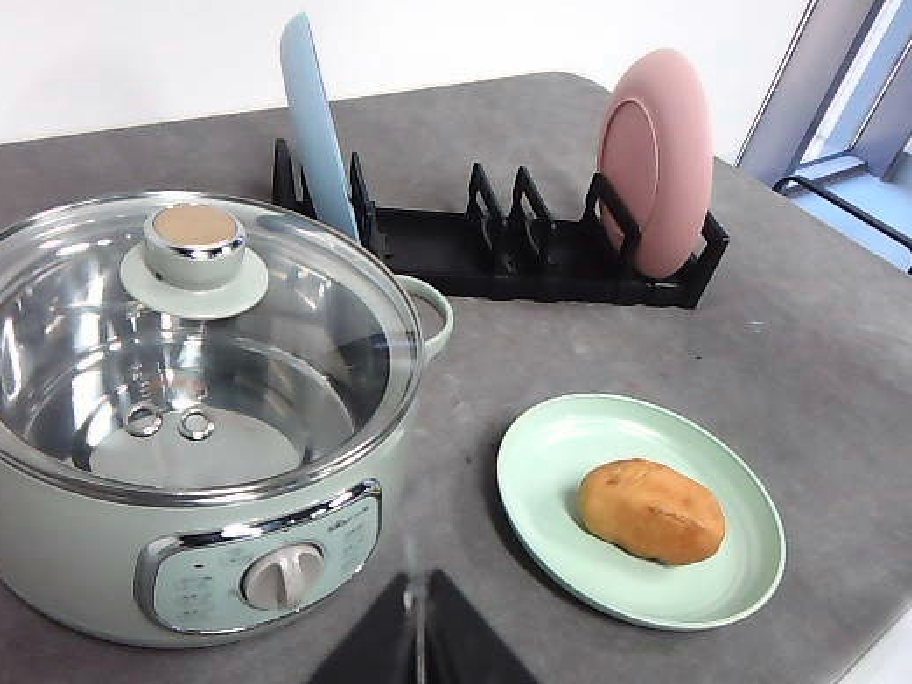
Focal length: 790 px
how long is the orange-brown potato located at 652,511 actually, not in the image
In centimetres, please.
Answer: 9.4 centimetres
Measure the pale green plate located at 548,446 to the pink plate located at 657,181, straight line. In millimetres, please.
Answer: 252 millimetres
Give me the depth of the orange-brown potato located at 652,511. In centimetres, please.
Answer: 50.9 centimetres
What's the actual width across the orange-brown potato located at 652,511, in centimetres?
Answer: 6.3 centimetres
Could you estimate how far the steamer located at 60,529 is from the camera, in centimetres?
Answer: 34.8 centimetres
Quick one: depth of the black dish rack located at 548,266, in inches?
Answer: 29.4 inches
